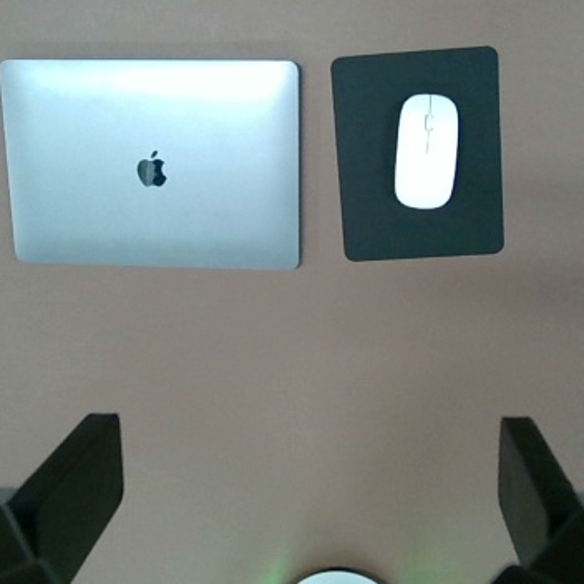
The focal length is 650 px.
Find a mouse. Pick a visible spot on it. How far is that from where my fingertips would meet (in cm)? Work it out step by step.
Where the fingertips would meet: pixel (310, 451), depth ≈ 16.4 cm
Mouse: pixel (425, 151), depth ≈ 62.6 cm
Ahead = object depth − fingertip depth = 62.6 − 16.4 = 46.2 cm
Right of the fingertips ≈ 8.3 cm
Down from the fingertips ≈ -11.7 cm
Straight-line distance = √(ahead² + right² + down²) = √(46.2² + 8.3² + (-11.7)²) = 48.4 cm
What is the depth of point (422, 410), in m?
0.70
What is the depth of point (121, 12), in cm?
63.7
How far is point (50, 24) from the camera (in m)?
0.64
